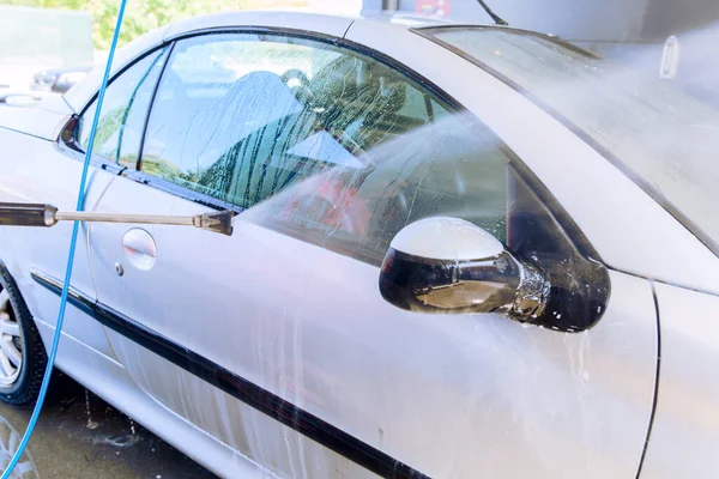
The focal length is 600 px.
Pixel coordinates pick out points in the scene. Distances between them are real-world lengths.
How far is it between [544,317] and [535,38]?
109cm

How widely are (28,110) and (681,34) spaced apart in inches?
138

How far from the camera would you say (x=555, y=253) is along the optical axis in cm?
105

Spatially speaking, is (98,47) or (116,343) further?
(98,47)

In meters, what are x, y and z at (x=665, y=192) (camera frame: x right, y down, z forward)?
(0.56, -0.09, 1.10)

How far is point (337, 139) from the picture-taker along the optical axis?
1437 millimetres

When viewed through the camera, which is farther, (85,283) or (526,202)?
(85,283)

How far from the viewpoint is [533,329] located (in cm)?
104

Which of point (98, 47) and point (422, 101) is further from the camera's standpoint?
point (98, 47)

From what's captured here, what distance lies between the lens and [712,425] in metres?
0.90

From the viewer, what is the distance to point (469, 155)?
1235 mm

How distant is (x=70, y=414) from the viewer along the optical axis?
2.31m

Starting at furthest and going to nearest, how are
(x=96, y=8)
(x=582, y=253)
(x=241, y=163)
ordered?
(x=96, y=8) > (x=241, y=163) > (x=582, y=253)

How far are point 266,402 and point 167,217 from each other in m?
0.49

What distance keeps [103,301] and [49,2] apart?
16190 millimetres

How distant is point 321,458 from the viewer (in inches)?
53.3

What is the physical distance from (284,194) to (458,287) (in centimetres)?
61

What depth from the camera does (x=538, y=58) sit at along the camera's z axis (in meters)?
1.57

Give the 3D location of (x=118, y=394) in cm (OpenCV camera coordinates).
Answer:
(-76, 49, 188)

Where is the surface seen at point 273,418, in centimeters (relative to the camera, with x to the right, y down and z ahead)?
(-20, 43, 142)

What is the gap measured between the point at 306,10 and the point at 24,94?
98.7 inches

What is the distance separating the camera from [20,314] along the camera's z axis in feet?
7.11

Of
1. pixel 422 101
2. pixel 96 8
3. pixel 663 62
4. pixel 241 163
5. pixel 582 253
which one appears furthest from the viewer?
pixel 96 8
